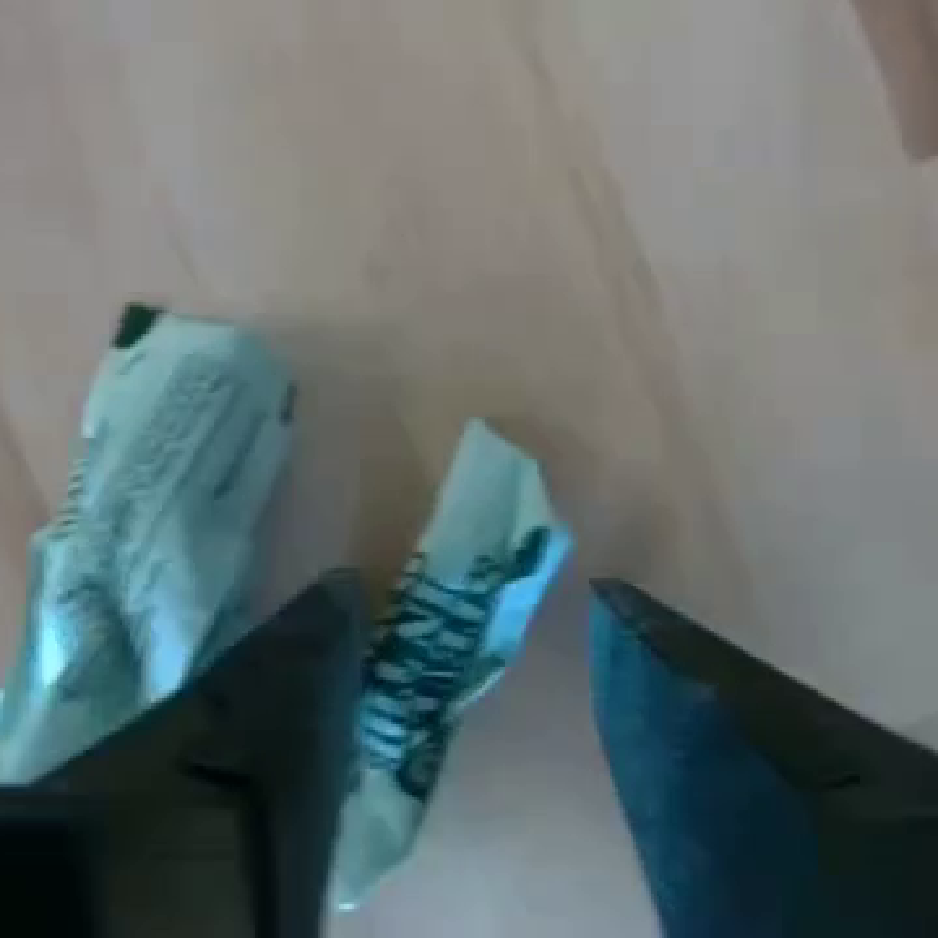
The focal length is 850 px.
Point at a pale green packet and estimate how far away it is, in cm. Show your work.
Location: (178, 454)
Edge pixels: (37, 534), (241, 596)
Span in pixels = √((241 - 37)² + (596 - 534)²) = 213 px
Physical span ≈ 2.2 cm
Distance = focal length · physical span / span in pixels = 850 · 2.2 / 213 = 8.8 cm
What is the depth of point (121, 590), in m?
0.084
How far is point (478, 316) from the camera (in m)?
0.106
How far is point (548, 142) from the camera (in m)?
0.107
